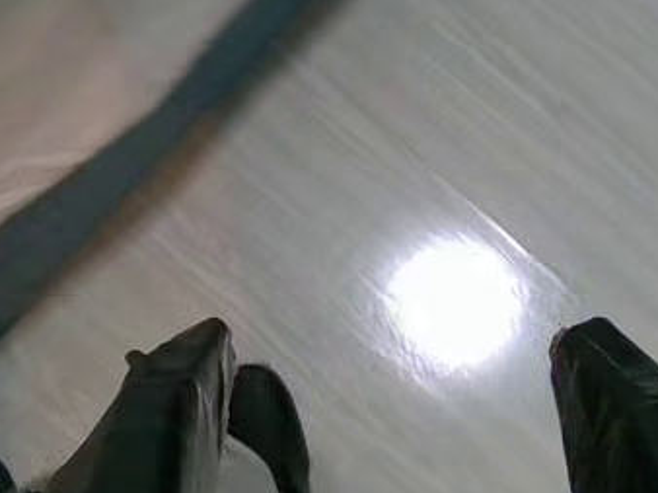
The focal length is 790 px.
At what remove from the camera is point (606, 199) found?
0.683m

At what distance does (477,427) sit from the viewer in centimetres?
65.8

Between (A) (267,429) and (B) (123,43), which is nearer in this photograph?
(B) (123,43)

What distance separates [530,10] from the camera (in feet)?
2.342

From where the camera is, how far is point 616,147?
0.691 meters

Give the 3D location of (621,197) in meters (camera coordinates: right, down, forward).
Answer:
(0.250, -0.041, 0.683)

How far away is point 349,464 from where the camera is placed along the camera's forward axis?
2.178 feet

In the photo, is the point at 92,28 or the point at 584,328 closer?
the point at 584,328

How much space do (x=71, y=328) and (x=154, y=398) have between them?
0.651 metres

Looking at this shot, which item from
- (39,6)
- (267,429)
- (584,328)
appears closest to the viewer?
(584,328)

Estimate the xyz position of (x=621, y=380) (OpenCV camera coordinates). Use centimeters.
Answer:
(3.1, 1.4, 8.5)

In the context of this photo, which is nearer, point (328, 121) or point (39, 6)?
point (39, 6)

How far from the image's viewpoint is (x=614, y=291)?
26.41 inches

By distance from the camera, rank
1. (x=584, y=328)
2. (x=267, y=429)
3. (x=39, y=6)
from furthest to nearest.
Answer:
(x=267, y=429) > (x=39, y=6) > (x=584, y=328)

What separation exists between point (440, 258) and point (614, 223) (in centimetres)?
14.9

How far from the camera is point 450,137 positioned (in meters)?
0.701

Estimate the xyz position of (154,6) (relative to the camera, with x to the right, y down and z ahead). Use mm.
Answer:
(-104, -142, 470)

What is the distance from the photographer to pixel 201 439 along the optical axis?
0.275 feet

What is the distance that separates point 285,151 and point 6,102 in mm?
313

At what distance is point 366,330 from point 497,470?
0.157 m

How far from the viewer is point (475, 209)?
2.262 ft

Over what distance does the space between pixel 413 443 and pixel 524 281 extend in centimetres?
16.5

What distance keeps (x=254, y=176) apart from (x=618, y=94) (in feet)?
1.071
